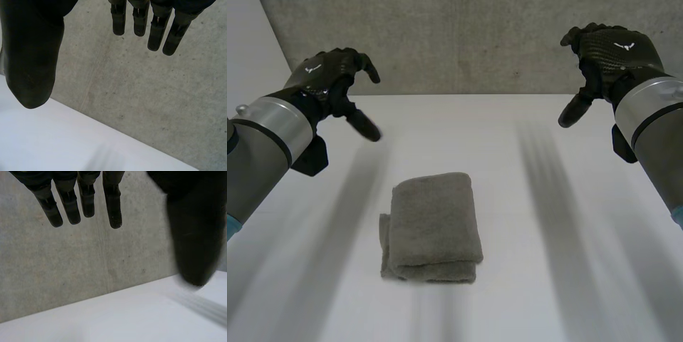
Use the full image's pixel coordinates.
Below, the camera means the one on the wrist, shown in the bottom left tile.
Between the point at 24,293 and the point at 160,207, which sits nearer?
the point at 24,293

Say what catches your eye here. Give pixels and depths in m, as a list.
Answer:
- wall (89,264): 0.670 m

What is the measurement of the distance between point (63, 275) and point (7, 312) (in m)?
0.27

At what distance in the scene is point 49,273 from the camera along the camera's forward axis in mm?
616

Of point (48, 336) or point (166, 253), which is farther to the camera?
point (166, 253)

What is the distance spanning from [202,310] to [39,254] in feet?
2.22

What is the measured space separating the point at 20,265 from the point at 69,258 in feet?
0.65

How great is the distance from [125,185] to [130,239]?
268mm

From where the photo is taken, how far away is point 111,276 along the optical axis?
2.352 ft

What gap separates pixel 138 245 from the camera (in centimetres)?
74.9

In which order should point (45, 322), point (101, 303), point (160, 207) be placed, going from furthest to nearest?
1. point (160, 207)
2. point (101, 303)
3. point (45, 322)

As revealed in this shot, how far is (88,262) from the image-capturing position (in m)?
0.67

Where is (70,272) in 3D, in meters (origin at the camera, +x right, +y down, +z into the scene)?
(-0.200, 0.070, 0.646)

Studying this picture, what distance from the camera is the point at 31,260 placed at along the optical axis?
0.59m

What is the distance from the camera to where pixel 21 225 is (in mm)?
559

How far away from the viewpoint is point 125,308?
0.56 metres

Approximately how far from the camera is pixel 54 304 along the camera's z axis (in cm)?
63.7

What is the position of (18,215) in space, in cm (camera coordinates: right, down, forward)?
(-38.2, -16.8, 55.3)
